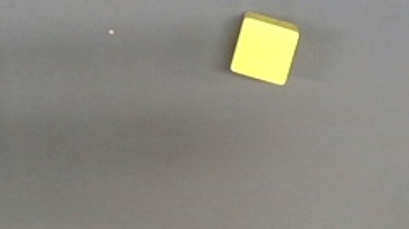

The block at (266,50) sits 0.555 m from the camera.
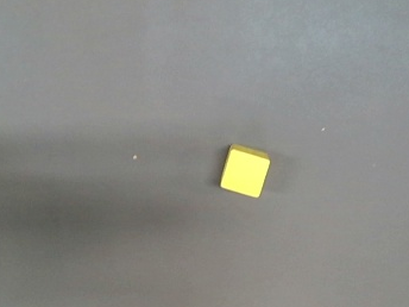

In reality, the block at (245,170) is 0.054 m wide.
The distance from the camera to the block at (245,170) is 0.554 m.
